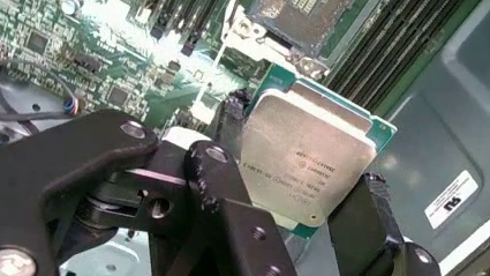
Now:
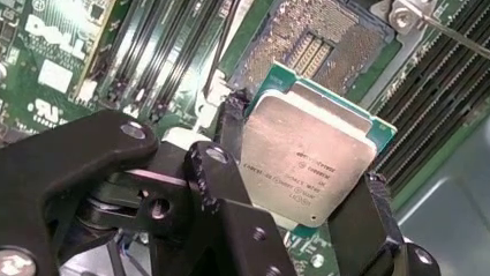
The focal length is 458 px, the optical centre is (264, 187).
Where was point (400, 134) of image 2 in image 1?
[377, 59]
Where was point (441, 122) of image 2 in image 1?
[407, 49]
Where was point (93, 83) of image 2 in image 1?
[149, 11]
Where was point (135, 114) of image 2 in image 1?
[177, 38]
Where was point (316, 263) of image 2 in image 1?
hidden
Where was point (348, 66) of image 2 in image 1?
[337, 2]
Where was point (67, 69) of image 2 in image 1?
[126, 3]
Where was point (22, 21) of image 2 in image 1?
out of view
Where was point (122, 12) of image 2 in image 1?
out of view
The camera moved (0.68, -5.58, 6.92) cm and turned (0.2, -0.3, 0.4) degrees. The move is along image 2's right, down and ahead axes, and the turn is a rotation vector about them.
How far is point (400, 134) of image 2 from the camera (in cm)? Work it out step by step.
Match in image 1: (377, 59)
Lens distortion: small
Corrected for the turn = (377, 59) rotated by (-0.2, 0.3, -0.4) degrees = (379, 60)
Shift in y = 60 − 134 = -74 px
Pixels from centre = 60 − 187 = -127 px
Depth = (focal length × move down − pixels from centre × move ahead) / shift = (458 × (-5.58) − (-127) × 6.92) / (-74) = (-2555.64 − (-878.84)) / (-74) = -1676.8 / (-74) = 22.7 cm
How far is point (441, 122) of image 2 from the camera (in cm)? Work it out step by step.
Match in image 1: (407, 49)
Lens distortion: small
Corrected for the turn = (407, 49) rotated by (-0.2, 0.3, -0.4) degrees = (409, 50)
Shift in y = 50 − 122 = -72 px
Pixels from centre = 50 − 187 = -137 px
Depth = (focal length × move down − pixels from centre × move ahead) / shift = (458 × (-5.58) − (-137) × 6.92) / (-72) = (-2555.64 − (-948.04)) / (-72) = -1607.6 / (-72) = 22.3 cm
